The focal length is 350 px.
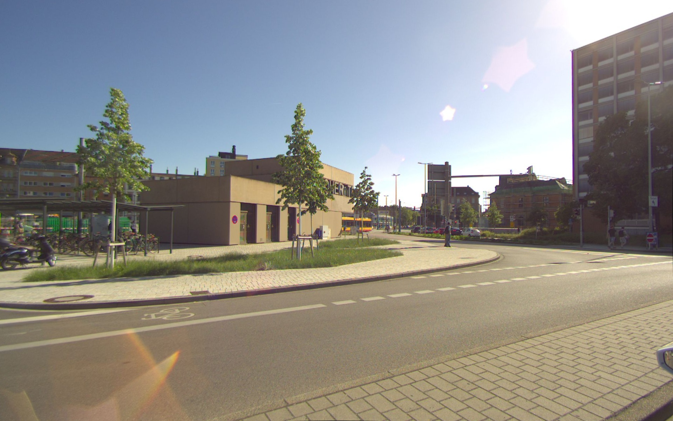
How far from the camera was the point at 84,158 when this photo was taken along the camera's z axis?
10.1m

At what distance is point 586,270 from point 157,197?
26403 mm

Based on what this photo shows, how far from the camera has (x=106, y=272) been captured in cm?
1034

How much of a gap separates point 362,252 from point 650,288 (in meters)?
10.2

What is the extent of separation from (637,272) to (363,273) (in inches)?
319

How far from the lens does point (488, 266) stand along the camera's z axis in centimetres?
1176

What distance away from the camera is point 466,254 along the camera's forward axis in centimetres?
1559

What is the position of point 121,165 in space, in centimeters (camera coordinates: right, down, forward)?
(-719, -152, 1140)

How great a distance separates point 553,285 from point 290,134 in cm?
1006

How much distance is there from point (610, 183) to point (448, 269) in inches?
1940

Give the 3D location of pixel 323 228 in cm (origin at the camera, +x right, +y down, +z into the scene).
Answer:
(-162, 152, 3473)

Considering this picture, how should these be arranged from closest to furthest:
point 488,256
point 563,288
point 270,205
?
point 563,288 → point 488,256 → point 270,205

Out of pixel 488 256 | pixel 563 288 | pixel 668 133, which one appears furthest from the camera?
pixel 668 133

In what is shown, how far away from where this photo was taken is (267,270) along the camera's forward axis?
1063 centimetres

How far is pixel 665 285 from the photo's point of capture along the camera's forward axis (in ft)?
25.6

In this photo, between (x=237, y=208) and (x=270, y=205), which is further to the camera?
(x=270, y=205)

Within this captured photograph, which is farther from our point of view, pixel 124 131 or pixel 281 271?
pixel 124 131

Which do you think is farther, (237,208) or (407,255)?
(237,208)

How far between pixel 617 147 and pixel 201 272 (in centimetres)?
5161

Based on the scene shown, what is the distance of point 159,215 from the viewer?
25.8m

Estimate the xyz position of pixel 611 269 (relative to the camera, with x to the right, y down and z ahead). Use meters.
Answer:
(8.41, 1.69, 10.65)

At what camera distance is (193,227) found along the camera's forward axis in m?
24.4

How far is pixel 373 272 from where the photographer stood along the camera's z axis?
9.86m
